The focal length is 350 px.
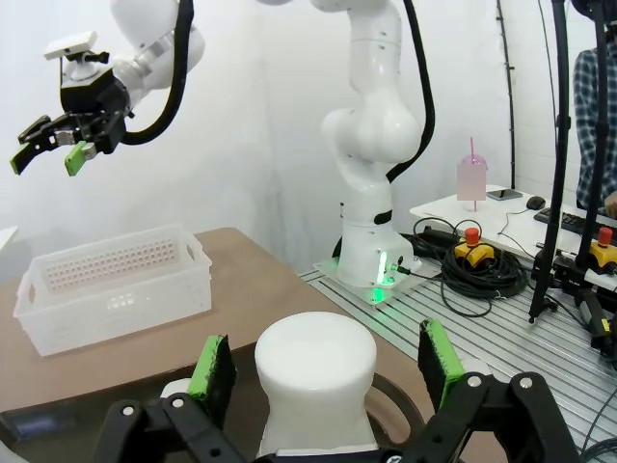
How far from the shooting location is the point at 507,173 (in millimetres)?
2280

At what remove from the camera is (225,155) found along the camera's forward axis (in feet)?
4.357

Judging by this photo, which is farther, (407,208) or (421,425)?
(407,208)

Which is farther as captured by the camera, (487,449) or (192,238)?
(192,238)

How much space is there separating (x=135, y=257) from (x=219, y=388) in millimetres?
543

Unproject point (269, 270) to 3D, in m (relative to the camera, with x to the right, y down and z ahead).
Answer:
(-0.066, 0.059, 0.586)

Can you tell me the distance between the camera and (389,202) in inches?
29.90

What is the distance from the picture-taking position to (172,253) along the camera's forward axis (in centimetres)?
60.8

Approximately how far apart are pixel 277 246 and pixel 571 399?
1.299 metres

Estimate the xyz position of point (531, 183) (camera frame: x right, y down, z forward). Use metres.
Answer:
(1.604, -0.374, 2.133)

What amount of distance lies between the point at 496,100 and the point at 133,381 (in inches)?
99.01

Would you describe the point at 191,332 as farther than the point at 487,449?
Yes

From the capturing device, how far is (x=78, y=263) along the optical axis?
1.697 ft

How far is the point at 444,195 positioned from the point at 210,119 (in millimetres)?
1410

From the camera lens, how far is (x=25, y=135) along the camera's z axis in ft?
1.056

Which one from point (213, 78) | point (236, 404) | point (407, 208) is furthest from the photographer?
point (407, 208)

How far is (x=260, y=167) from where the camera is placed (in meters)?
1.416

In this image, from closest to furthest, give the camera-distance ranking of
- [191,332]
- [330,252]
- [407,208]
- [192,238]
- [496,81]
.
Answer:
[191,332], [192,238], [330,252], [407,208], [496,81]

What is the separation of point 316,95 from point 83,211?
106.9 cm

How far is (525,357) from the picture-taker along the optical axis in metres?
0.518

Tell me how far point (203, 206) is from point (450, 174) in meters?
1.436

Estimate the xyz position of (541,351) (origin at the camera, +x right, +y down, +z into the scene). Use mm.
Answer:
(434, 215, 523)

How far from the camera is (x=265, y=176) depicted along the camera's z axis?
1.435m
